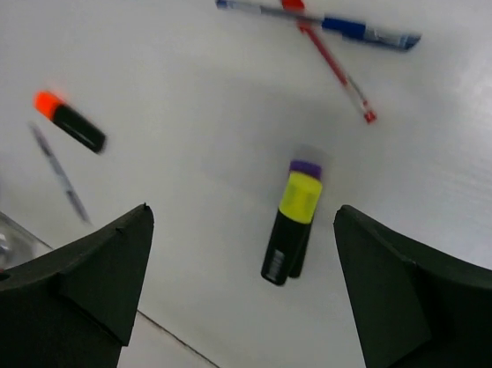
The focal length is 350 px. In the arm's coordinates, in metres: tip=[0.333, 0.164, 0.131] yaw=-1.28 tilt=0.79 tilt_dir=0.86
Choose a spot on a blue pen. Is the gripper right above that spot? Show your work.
Blue pen: pixel (358, 31)
Spot straight below the gripper: (330, 153)
Error right in the image ≈ 0.017 m
Error up in the image ≈ 0.090 m
Image right, in the arm's axes = (cos(yaw), sin(yaw)) = (cos(-1.28), sin(-1.28)) = (0.287, -0.958)
Image up, in the arm's axes = (-sin(yaw), cos(yaw)) = (0.958, 0.287)
Move = error right × image right + error up × image up = 0.017 × (0.287, -0.958) + 0.090 × (0.958, 0.287) = (0.091, 0.010) m
Goal = tip + move = (0.333, 0.164) + (0.091, 0.010) = (0.424, 0.174) m
Length of the move = √(0.091² + 0.010²) = 0.092 m
Lined up (within 0.02 m)? 0.092 ≥ 0.02, so no
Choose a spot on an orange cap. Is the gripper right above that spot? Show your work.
Orange cap: pixel (48, 103)
Spot straight below the gripper: (330, 153)
Error right in the image ≈ -0.323 m
Error up in the image ≈ 0.033 m
Image right, in the arm's axes = (cos(yaw), sin(yaw)) = (cos(-1.28), sin(-1.28)) = (0.287, -0.958)
Image up, in the arm's axes = (-sin(yaw), cos(yaw)) = (0.958, 0.287)
Move = error right × image right + error up × image up = -0.323 × (0.287, -0.958) + 0.033 × (0.958, 0.287) = (-0.061, 0.319) m
Goal = tip + move = (0.333, 0.164) + (-0.061, 0.319) = (0.272, 0.483) m
Length of the move = √((-0.061)² + 0.319²) = 0.325 m
Lined up (within 0.02 m)? 0.325 ≥ 0.02, so no
